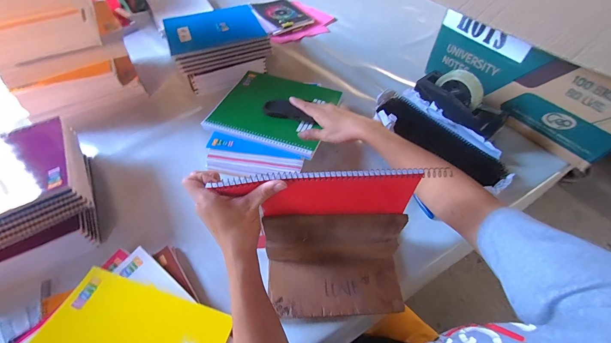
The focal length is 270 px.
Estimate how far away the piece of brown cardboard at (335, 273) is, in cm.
41.0
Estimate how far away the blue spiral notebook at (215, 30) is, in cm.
73.1
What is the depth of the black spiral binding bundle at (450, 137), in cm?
61.1
